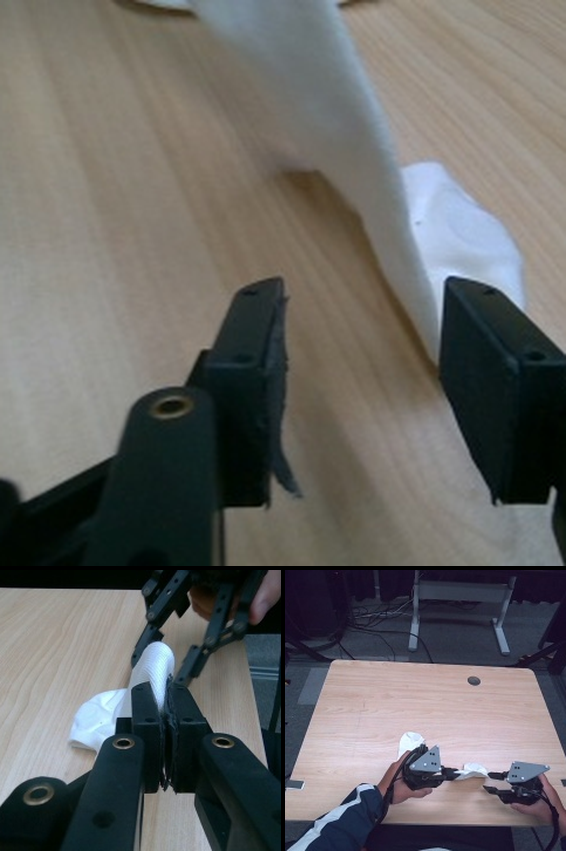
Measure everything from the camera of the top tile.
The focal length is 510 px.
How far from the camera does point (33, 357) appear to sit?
0.457 ft

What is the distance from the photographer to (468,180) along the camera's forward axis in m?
0.18

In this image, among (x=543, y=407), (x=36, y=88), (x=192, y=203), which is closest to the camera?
(x=543, y=407)

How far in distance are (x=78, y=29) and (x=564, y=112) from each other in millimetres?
198

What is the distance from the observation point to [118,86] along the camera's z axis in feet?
0.63

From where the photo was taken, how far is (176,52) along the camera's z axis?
8.05 inches

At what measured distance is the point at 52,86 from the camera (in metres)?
0.19

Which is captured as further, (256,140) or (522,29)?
(522,29)

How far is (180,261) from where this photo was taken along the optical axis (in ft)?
0.51

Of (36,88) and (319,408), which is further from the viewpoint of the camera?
(36,88)

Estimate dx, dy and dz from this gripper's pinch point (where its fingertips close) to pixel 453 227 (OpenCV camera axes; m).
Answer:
(0.030, -0.024, 0.026)

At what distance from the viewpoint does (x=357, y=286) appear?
0.15 metres

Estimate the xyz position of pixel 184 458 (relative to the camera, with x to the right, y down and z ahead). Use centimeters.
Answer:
(-1.1, 2.0, 5.9)

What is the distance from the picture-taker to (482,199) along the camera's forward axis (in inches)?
6.86

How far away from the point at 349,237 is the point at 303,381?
2.00 inches

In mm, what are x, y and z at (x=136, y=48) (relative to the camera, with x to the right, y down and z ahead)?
(-57, -92, 205)

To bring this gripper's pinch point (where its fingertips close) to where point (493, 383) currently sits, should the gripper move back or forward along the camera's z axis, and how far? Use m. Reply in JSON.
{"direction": "back", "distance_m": 0.037}

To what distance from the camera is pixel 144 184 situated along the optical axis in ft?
0.56

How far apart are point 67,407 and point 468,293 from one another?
102mm

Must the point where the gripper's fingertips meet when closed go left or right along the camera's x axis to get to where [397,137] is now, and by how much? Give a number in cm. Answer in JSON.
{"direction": "right", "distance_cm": 2.5}

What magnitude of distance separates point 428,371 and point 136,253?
0.303ft

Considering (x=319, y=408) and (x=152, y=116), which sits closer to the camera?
(x=319, y=408)

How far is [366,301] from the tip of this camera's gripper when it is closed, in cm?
4.2

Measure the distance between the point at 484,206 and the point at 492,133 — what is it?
0.125 ft

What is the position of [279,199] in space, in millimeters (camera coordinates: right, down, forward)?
(-1, -28, 170)

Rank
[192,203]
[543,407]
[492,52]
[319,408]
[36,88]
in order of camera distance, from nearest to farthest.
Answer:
[543,407] < [319,408] < [192,203] < [36,88] < [492,52]

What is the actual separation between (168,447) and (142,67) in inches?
6.93
